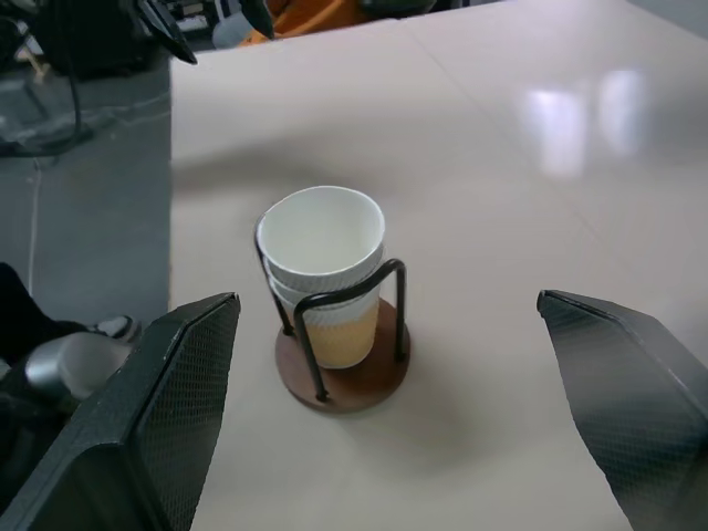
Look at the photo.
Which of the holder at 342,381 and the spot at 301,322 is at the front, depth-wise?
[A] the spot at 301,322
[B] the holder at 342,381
[A]
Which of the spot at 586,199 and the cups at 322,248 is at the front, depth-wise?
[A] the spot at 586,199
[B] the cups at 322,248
[B]
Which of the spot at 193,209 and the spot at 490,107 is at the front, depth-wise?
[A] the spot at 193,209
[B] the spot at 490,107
[A]
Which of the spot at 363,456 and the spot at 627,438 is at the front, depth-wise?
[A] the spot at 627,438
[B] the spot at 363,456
[A]
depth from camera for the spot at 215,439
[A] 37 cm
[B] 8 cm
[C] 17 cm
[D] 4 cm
[B]
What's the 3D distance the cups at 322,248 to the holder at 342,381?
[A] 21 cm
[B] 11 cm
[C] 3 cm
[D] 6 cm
[B]
